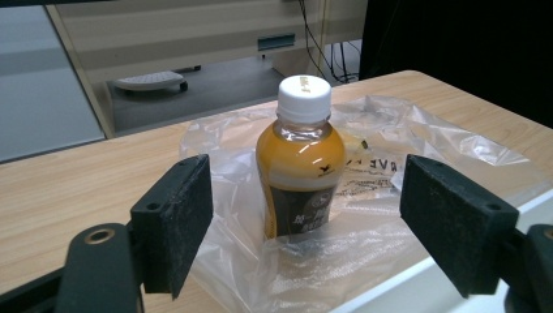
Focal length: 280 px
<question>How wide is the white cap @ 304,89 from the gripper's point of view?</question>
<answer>About 1.1 inches.</answer>
